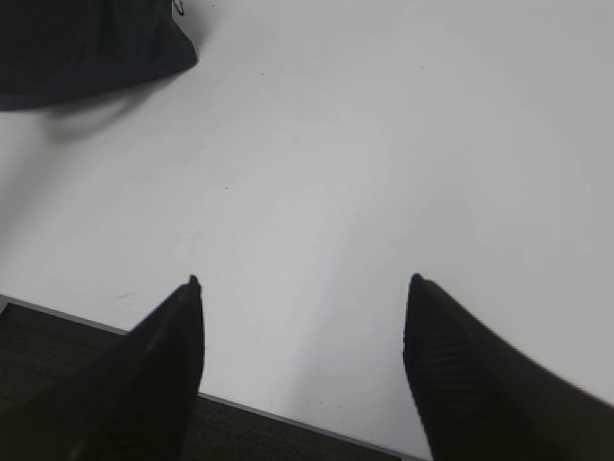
To face the bag located at x=67, y=50 head-on, the hand should translate 17 cm to the left and 4 cm up.
The forward offset of the bag located at x=67, y=50 from the gripper's fingertips along the gripper's pointing direction is 27 cm.
